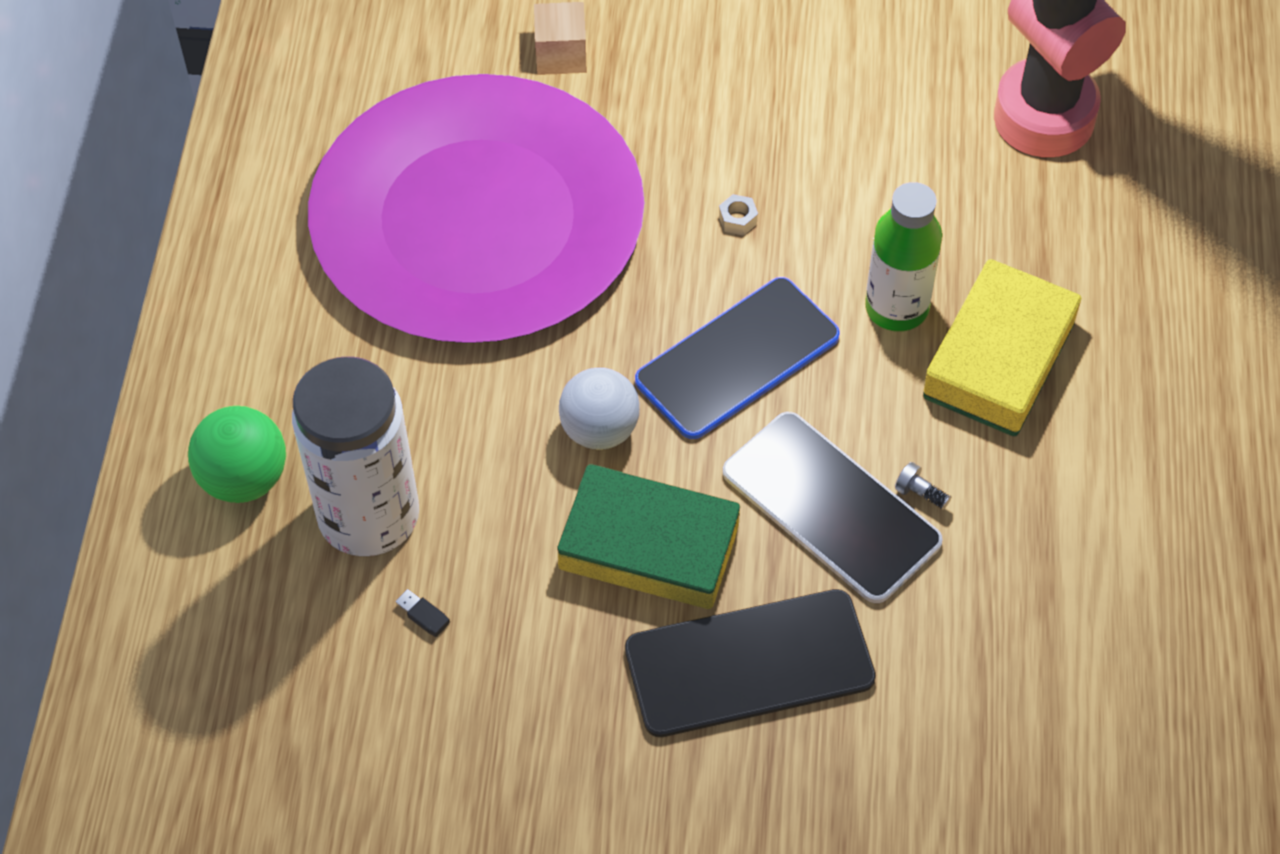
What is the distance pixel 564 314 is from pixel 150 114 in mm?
759

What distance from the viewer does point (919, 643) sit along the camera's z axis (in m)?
1.487

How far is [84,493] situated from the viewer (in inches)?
81.52

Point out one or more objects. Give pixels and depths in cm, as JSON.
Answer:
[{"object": "ball", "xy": [599, 408], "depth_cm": 152.4}]

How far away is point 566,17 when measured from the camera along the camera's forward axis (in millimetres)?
1729

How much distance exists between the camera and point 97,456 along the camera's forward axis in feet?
6.898

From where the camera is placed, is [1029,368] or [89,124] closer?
[1029,368]

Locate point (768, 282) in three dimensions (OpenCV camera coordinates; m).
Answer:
(0.094, -0.106, 1.635)

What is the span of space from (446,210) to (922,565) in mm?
453

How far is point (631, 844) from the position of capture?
1413mm

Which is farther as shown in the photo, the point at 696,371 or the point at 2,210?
the point at 2,210

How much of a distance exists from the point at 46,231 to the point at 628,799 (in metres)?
0.800

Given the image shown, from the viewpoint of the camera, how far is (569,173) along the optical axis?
1690 mm

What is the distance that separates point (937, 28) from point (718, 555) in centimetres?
52.6

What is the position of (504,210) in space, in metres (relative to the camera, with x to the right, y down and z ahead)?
(-0.102, -0.163, 1.674)

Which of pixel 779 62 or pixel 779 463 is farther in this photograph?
pixel 779 62

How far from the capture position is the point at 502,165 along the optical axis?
1.697 metres

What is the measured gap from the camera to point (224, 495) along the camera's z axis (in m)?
1.511
